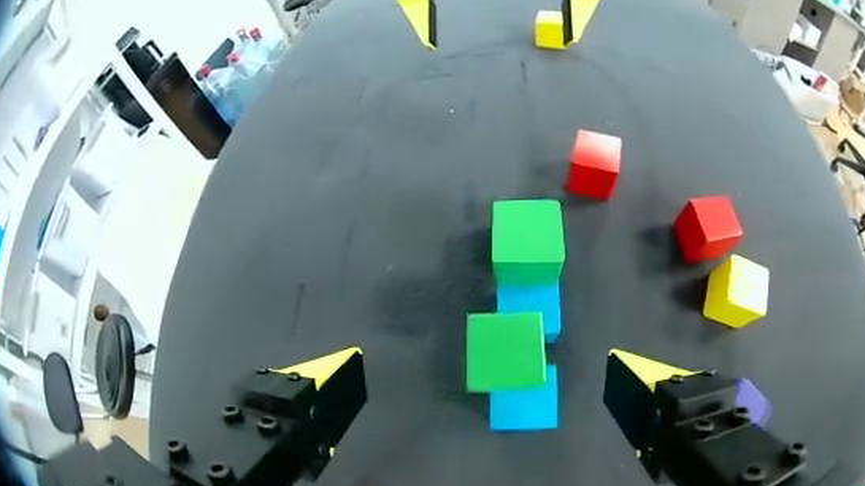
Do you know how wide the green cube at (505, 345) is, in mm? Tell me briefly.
About 29 mm.
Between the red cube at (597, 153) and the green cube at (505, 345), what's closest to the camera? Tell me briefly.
The green cube is nearer.
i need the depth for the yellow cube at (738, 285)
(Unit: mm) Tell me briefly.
145 mm.
